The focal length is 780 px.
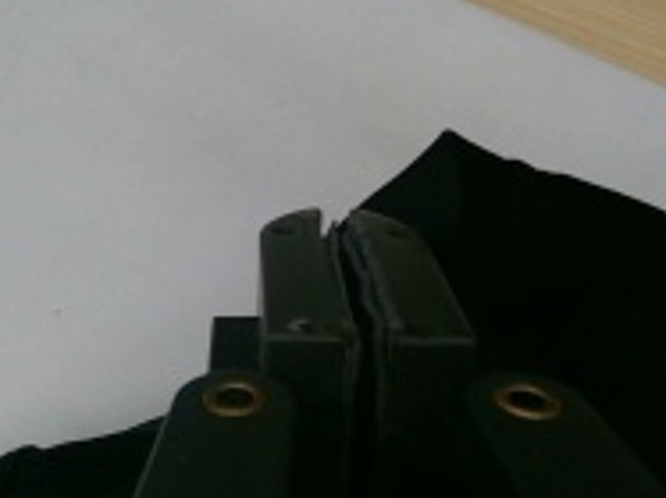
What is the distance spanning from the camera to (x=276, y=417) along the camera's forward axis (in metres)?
0.068

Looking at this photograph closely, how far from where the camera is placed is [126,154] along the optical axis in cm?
18.7

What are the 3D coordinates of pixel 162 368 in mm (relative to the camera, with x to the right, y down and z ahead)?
(-35, 25, 158)

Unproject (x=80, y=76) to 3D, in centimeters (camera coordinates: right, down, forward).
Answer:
(-6.9, -4.7, 20.2)

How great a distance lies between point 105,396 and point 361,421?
0.089m

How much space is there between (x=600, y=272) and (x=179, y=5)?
0.451 ft

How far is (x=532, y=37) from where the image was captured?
0.650 feet

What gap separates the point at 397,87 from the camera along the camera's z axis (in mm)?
193

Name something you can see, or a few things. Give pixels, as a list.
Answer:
- trousers (657, 339)

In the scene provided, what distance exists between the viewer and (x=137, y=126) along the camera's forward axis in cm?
19.2

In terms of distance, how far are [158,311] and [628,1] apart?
165mm

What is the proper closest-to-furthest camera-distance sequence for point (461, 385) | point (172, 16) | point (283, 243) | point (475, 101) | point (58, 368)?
point (461, 385), point (283, 243), point (58, 368), point (475, 101), point (172, 16)

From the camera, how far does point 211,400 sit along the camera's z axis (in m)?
0.070

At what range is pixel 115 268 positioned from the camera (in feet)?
0.560

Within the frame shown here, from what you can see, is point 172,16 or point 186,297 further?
point 172,16

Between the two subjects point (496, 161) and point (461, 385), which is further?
point (496, 161)

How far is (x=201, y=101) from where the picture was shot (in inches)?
7.68
